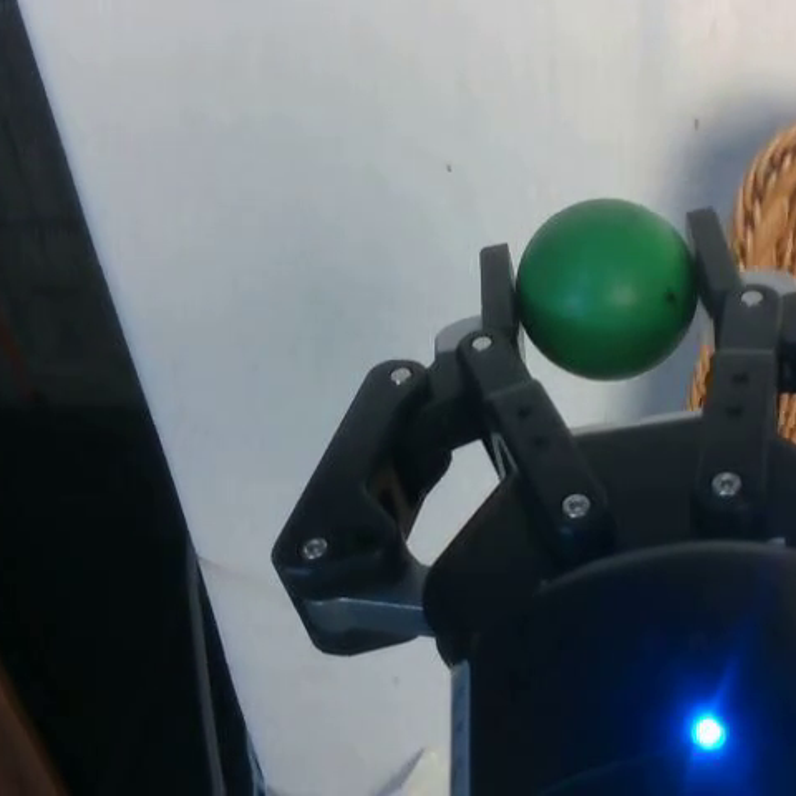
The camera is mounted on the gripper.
Operator: Planning a pinch grasp on the ball: how wide is it?
A: 7.2 centimeters
B: 3.6 centimeters
C: 10.2 centimeters
D: 5.1 centimeters
Robot: B
